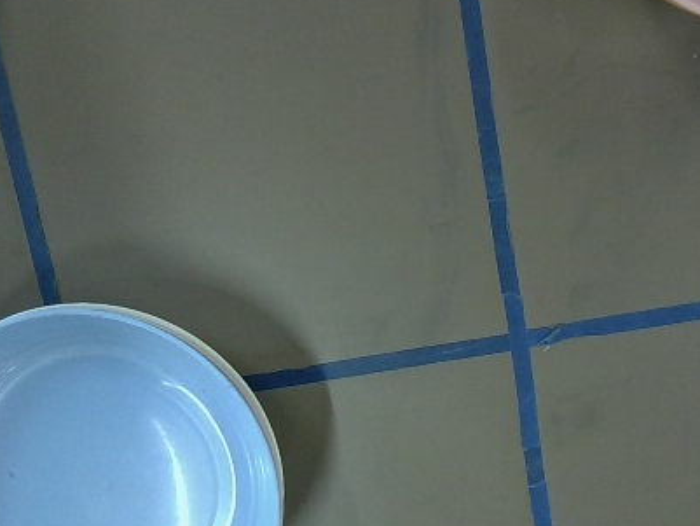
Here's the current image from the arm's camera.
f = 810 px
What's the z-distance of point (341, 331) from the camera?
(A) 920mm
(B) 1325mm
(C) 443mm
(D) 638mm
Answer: C
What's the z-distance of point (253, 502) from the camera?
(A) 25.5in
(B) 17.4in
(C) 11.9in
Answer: B
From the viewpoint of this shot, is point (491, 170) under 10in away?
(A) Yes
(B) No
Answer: B
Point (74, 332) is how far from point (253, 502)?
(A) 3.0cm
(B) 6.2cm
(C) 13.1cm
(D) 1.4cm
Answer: C
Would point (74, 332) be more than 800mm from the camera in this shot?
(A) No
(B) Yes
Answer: A
